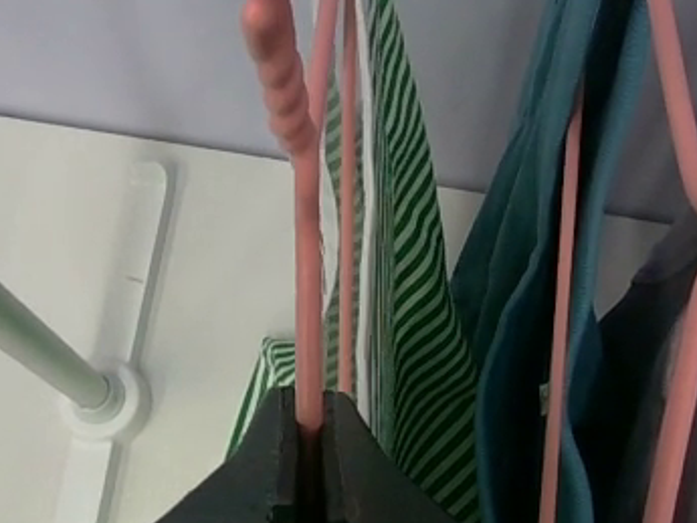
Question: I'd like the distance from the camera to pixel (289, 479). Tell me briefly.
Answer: The depth of pixel (289, 479) is 9.8 centimeters.

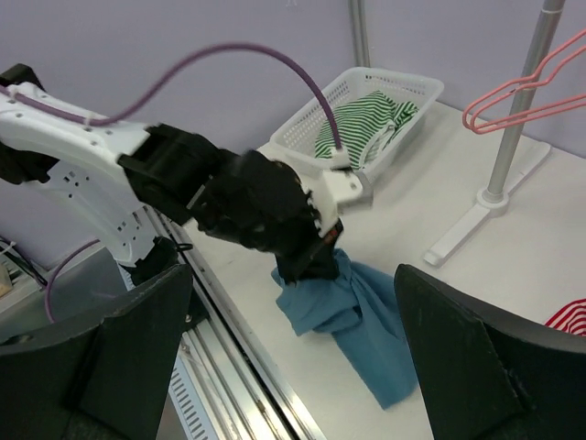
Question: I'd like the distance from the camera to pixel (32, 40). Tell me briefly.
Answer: The depth of pixel (32, 40) is 61.5 centimeters.

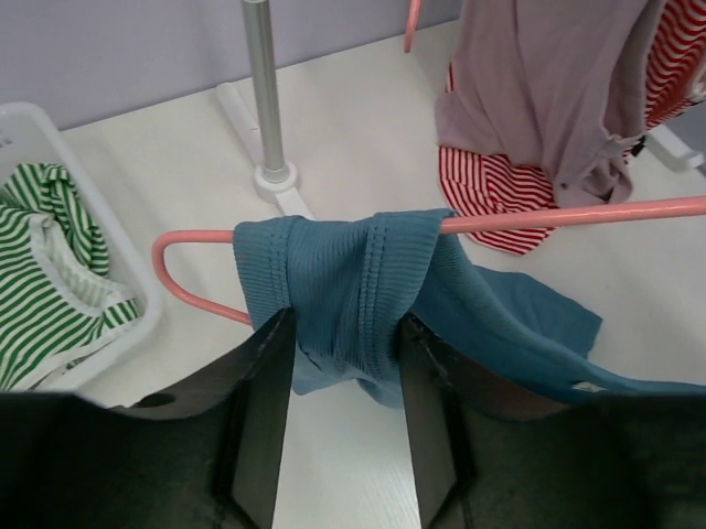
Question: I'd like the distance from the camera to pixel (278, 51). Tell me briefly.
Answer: The depth of pixel (278, 51) is 64.8 centimeters.

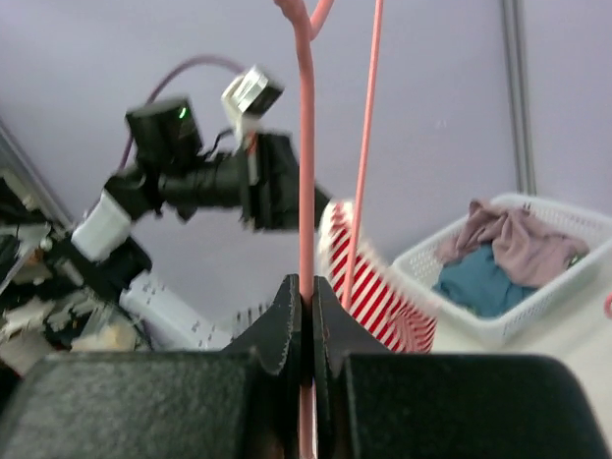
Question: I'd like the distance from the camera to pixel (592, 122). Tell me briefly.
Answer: The depth of pixel (592, 122) is 70.3 centimeters.

